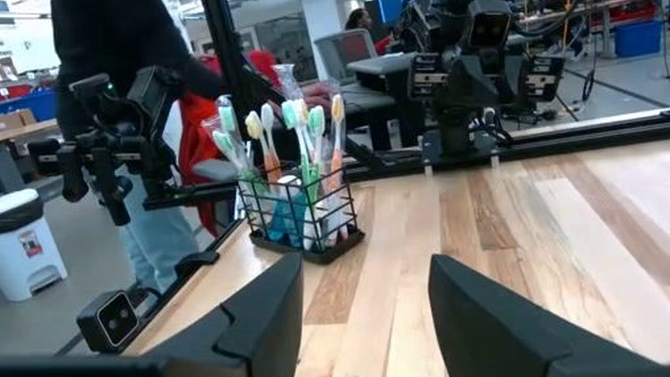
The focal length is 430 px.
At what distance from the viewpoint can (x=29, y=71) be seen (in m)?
4.734

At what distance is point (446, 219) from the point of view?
55.5 cm

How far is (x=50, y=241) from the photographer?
271.8 cm

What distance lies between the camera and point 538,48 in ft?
1.731

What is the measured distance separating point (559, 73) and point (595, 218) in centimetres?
18.1

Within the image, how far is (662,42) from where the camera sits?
521.6 cm

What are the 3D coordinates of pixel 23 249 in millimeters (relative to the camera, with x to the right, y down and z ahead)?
(-1941, 382, 2585)

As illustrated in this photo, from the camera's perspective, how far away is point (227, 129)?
0.534 meters

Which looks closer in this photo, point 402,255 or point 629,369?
point 629,369

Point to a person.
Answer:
[129,91]

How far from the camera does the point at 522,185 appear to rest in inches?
23.78

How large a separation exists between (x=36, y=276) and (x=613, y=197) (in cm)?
314.5

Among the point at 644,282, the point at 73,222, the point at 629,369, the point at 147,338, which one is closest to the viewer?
the point at 629,369

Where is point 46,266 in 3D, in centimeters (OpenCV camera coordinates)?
(-187.6, 51.2, 270.8)

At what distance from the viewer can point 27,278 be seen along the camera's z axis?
8.563 feet

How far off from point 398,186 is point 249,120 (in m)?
0.292

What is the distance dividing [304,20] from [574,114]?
3068 mm

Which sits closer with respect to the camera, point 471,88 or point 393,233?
point 471,88
